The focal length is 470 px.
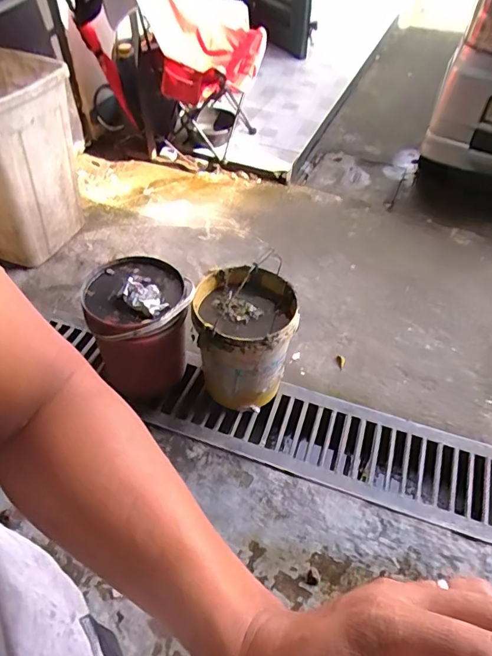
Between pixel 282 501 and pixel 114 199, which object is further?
pixel 114 199

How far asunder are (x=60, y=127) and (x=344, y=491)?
6.049 ft

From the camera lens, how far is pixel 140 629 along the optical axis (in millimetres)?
1116

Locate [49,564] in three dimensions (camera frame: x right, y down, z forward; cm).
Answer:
(-19.9, 23.9, 47.4)

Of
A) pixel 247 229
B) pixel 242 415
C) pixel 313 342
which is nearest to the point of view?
pixel 242 415

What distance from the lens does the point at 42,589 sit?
0.433m

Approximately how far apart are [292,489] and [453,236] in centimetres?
176.6

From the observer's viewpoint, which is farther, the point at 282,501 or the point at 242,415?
the point at 242,415

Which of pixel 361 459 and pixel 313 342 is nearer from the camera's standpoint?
pixel 361 459

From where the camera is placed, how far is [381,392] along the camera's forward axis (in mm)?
1630

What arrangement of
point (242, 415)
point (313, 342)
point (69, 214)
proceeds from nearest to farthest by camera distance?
point (242, 415), point (313, 342), point (69, 214)

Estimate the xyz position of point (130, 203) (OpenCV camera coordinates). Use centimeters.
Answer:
(-66.4, -71.1, 268.6)

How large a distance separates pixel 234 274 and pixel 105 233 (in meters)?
1.172

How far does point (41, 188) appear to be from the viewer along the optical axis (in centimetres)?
196.0

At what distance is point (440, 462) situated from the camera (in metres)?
1.493

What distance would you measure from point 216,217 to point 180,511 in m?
2.351

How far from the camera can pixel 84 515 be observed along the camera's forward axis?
288mm

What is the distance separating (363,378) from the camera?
167.4cm

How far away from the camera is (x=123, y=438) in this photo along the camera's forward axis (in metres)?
0.310

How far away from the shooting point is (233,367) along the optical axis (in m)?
1.365

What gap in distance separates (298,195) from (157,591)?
8.789ft

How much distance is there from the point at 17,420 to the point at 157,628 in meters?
1.052

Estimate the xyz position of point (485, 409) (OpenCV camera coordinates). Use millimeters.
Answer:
(815, 278, 1594)
